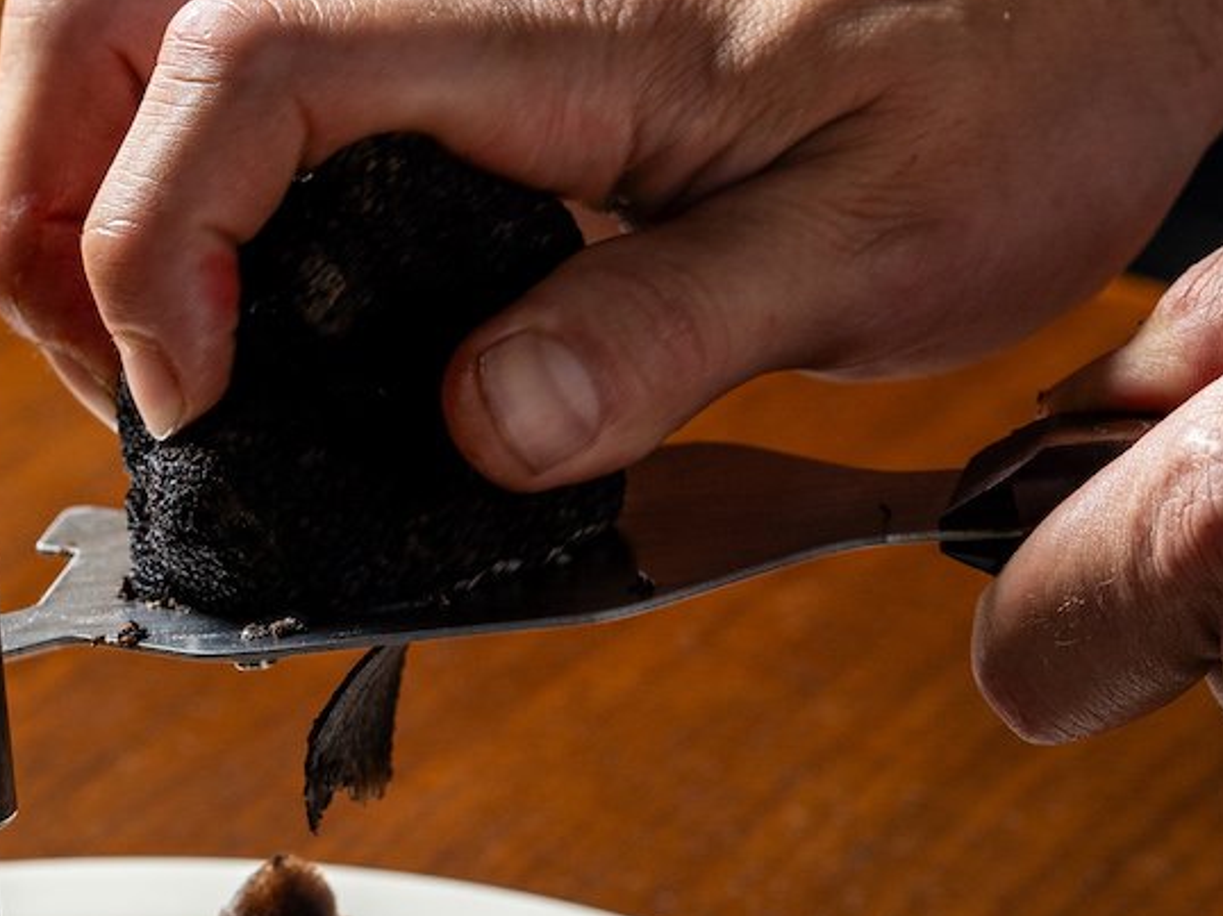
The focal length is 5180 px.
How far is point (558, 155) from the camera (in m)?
0.784
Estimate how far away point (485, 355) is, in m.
0.737
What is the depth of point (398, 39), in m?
0.751
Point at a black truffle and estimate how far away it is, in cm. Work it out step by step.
Pixel: (355, 405)
Edge pixels: (253, 621), (469, 164)
Apparent size = √((469 - 253)² + (621 - 164)²) = 505 px
Real size ≈ 7.3 cm
Distance from the camera = focal length · real size / apparent size = 5180 · 7.3 / 505 = 74.9 cm
